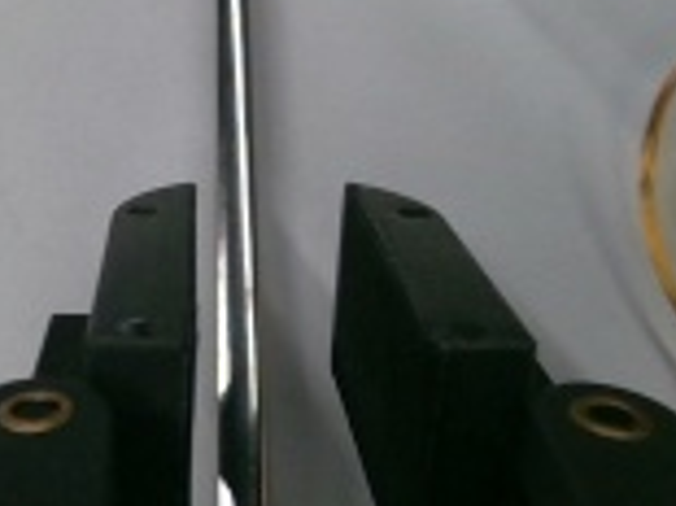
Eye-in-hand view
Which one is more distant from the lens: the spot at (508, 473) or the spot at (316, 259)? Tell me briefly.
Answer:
The spot at (316, 259) is the more distant one.
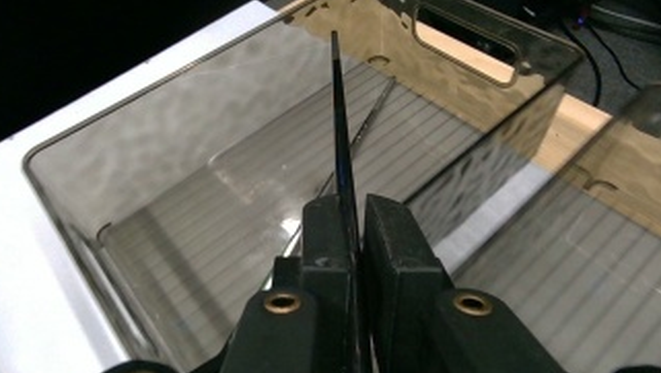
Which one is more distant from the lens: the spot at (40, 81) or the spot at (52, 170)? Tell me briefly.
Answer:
The spot at (40, 81) is the more distant one.
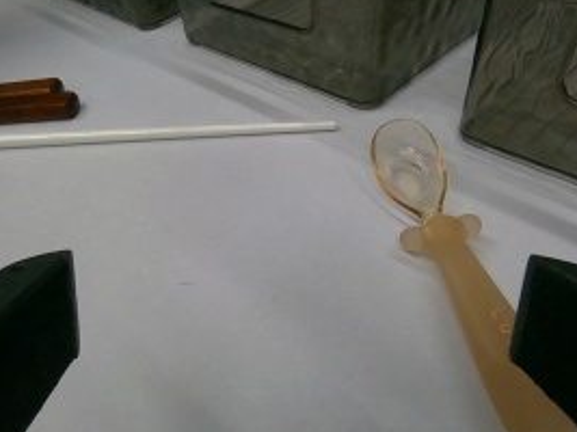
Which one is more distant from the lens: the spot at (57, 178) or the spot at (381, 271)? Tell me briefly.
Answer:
The spot at (57, 178) is the more distant one.
